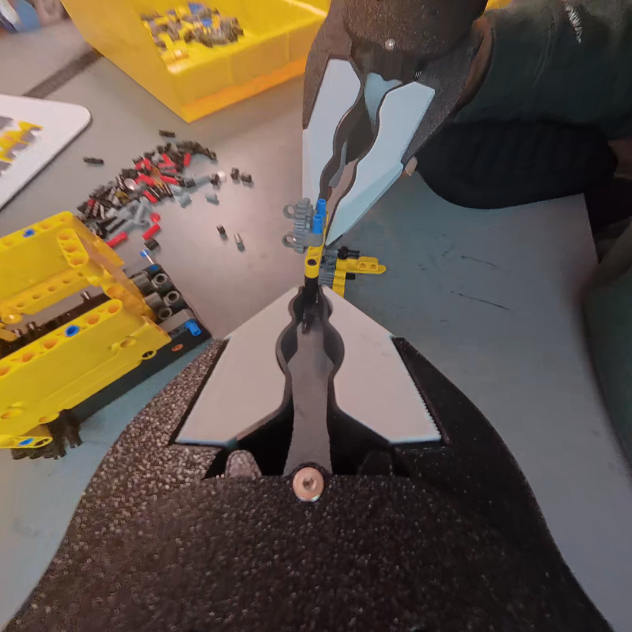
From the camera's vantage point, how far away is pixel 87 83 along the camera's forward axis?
0.327m

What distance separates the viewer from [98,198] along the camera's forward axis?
23.1cm

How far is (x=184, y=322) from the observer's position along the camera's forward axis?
149 millimetres

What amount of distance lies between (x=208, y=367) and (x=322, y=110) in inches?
6.43

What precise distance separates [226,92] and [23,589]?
0.401 meters

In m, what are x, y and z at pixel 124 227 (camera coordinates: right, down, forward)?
(-0.157, -0.072, 0.217)

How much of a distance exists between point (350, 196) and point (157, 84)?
0.883ft

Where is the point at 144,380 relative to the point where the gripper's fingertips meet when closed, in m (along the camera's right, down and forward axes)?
(-0.107, 0.055, 0.014)

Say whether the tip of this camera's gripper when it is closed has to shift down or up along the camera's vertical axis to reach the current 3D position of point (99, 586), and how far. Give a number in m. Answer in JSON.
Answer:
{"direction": "down", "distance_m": 0.055}

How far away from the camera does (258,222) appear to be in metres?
0.229

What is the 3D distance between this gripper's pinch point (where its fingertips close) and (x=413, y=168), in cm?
19.0

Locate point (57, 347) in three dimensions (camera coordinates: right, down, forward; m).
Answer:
(-0.098, 0.012, 0.101)

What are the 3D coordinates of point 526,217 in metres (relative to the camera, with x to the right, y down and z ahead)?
(0.186, -0.087, 0.234)

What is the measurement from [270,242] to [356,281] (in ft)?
0.260

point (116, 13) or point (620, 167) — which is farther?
point (620, 167)

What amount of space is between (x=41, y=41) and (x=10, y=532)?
600mm

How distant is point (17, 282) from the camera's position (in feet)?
0.435

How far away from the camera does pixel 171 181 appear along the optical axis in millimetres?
244

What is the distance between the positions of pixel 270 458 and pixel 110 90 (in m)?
0.449

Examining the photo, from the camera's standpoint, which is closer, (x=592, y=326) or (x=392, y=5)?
(x=392, y=5)

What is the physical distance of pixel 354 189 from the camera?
0.521 ft

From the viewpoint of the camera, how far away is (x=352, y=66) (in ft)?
0.505

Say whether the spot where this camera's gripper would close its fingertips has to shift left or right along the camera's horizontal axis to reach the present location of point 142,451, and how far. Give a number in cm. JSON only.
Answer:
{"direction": "left", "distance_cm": 4.0}

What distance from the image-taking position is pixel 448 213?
23.5 centimetres

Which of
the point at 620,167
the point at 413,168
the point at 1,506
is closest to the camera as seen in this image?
the point at 1,506

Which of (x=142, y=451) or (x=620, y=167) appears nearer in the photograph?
(x=142, y=451)

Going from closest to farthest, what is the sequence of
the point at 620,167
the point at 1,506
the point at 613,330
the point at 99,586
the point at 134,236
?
the point at 99,586 → the point at 1,506 → the point at 613,330 → the point at 134,236 → the point at 620,167
